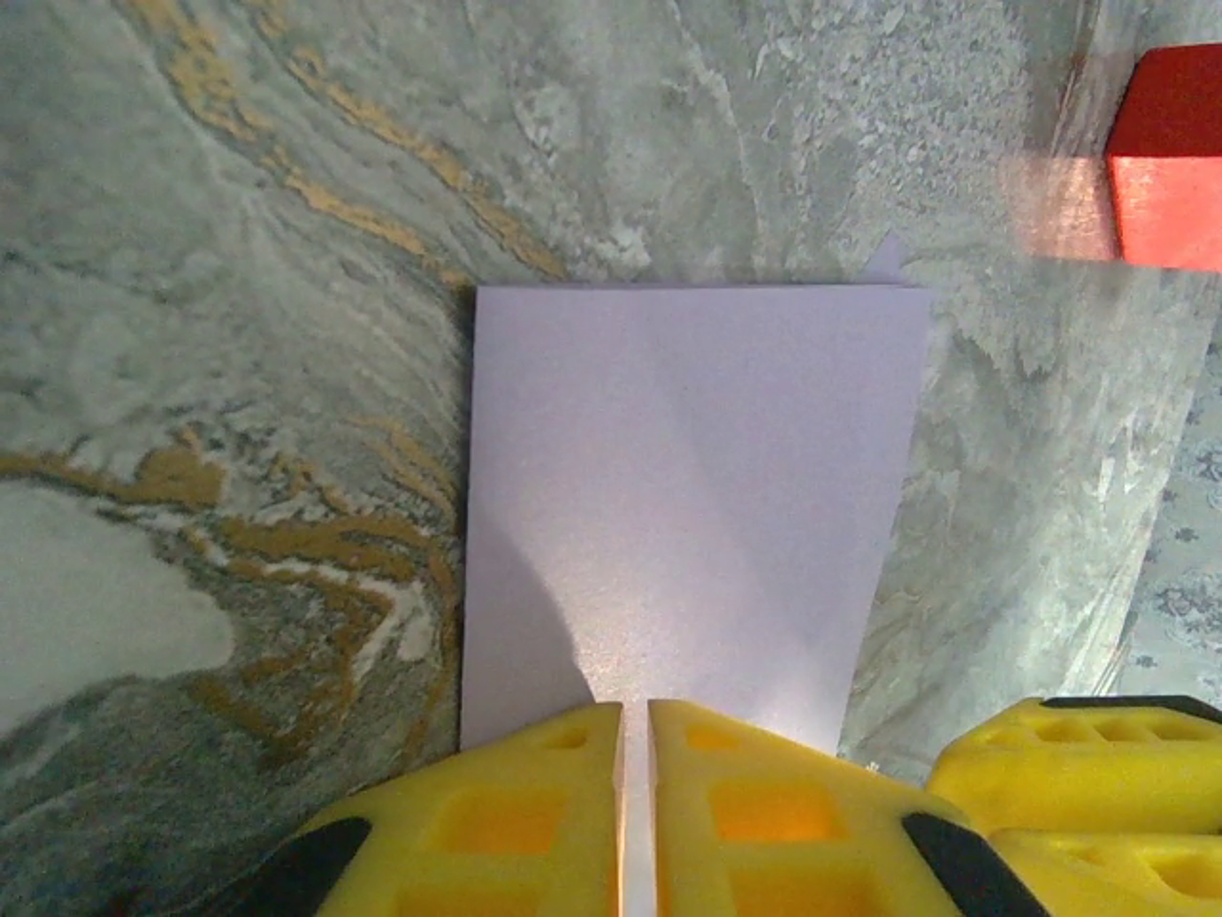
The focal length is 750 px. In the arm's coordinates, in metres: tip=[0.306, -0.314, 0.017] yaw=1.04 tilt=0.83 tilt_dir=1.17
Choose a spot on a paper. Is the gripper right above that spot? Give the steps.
Paper: at (690, 453)
Going straight down, the gripper lands at: (610, 728)
Gap right in the picture ≈ 0.013 m
Gap up in the picture ≈ 0.033 m
Picture right, in the arm's axes = (cos(yaw), sin(yaw)) = (cos(1.04), sin(1.04)) = (0.506, 0.862)
Picture up, in the arm's axes = (-sin(yaw), cos(yaw)) = (-0.862, 0.506)
Move = gap right * picture right + gap up * picture up = 0.013 * (0.506, 0.862) + 0.033 * (-0.862, 0.506) = (-0.022, 0.028) m
Goal = tip + move = (0.306, -0.314) + (-0.022, 0.028) = (0.284, -0.286) m
Distance to move = sqrt((-0.022)^2 + 0.028^2) = 0.036 m
Lined up (within 0.02 m)? 0.036 >= 0.02, so no
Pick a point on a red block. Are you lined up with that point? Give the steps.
Red block: at (1165, 148)
Going straight down, the gripper lands at: (610, 728)
Gap right in the picture ≈ 0.178 m
Gap up in the picture ≈ 0.072 m
Picture right, in the arm's axes = (cos(yaw), sin(yaw)) = (cos(1.04), sin(1.04)) = (0.506, 0.862)
Picture up, in the arm's axes = (-sin(yaw), cos(yaw)) = (-0.862, 0.506)
Move = gap right * picture right + gap up * picture up = 0.178 * (0.506, 0.862) + 0.072 * (-0.862, 0.506) = (0.028, 0.190) m
Goal = tip + move = (0.306, -0.314) + (0.028, 0.190) = (0.334, -0.124) m
Distance to move = sqrt(0.028^2 + 0.190^2) = 0.192 m
Lined up (within 0.02 m)? 0.192 >= 0.02, so no
